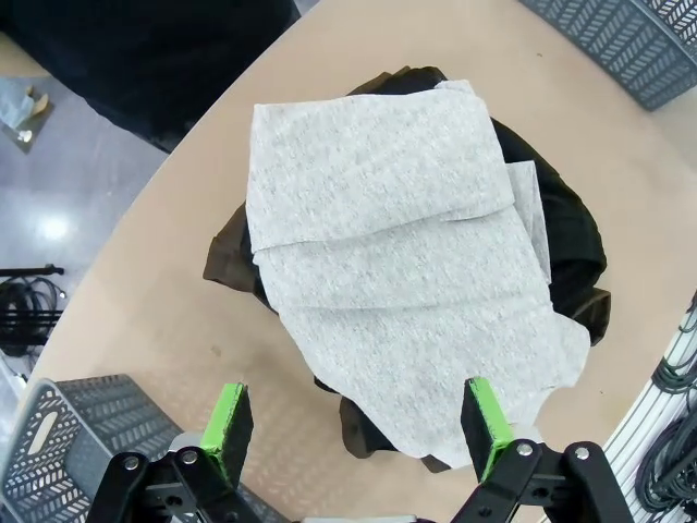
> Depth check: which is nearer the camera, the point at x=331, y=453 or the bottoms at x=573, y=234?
The bottoms at x=573, y=234 is closer.
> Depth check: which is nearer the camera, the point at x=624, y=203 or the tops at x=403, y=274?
The tops at x=403, y=274 is closer.
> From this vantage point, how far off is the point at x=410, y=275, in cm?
It's roughly 21.9 cm from the lens.
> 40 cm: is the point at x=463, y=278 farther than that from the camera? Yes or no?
no
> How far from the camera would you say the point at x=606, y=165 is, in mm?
Its depth is about 373 mm.
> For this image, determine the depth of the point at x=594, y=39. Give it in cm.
I'd estimate 35.5 cm.
